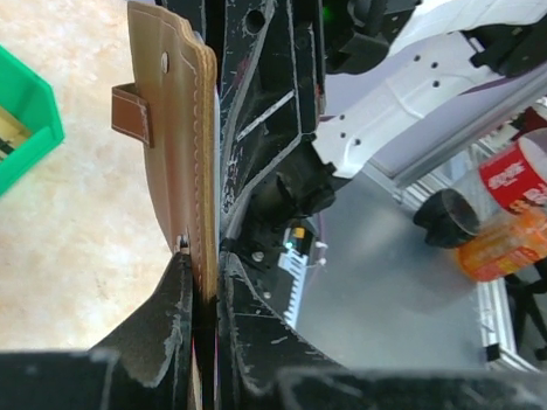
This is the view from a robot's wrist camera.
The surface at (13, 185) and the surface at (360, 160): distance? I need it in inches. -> around 15.4 in
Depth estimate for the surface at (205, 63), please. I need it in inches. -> around 4.6 in
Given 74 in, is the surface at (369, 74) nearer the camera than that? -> yes
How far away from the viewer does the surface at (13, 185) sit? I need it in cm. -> around 50.4 cm
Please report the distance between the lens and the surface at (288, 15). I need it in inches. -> around 8.2 in
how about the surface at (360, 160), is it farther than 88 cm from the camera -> no
